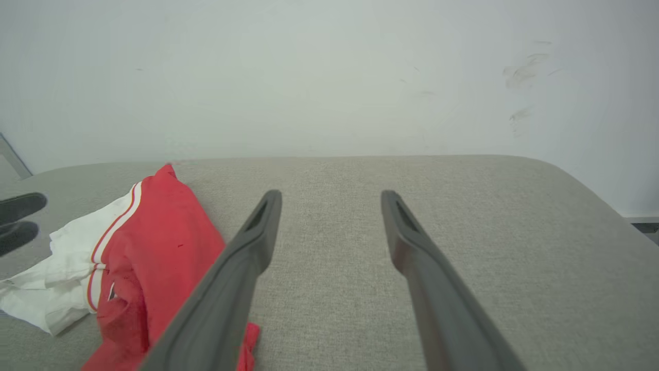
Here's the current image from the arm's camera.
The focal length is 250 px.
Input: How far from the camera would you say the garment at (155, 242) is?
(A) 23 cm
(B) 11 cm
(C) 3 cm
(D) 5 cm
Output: (A) 23 cm
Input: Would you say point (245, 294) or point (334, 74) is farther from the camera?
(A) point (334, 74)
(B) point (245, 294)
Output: (A) point (334, 74)
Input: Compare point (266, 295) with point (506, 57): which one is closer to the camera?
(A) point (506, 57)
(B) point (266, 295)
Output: (B) point (266, 295)
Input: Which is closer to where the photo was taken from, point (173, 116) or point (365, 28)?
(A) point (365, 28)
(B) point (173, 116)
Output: (A) point (365, 28)
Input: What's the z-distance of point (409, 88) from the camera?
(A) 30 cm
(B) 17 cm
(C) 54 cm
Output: (C) 54 cm
